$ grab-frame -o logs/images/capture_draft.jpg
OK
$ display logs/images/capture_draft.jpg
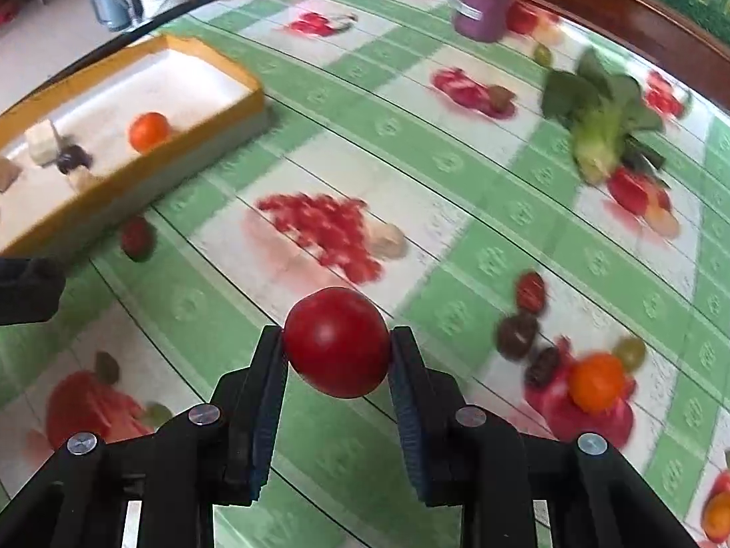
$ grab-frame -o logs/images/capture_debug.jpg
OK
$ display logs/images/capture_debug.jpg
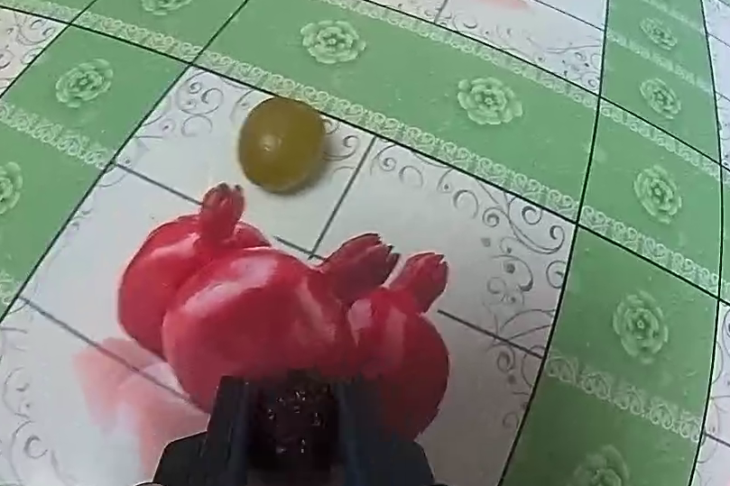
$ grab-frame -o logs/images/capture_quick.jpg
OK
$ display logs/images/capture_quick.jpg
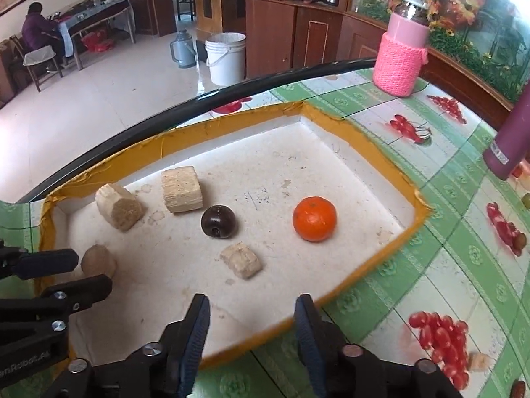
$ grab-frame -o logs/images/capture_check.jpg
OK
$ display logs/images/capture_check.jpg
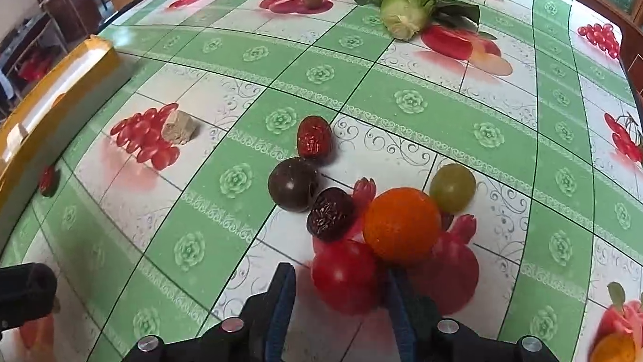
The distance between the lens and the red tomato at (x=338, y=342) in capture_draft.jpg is 10.6 centimeters.
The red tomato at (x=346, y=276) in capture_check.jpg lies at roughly 11.1 centimeters from the camera.
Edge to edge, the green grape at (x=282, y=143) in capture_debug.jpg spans 2.4 centimeters.
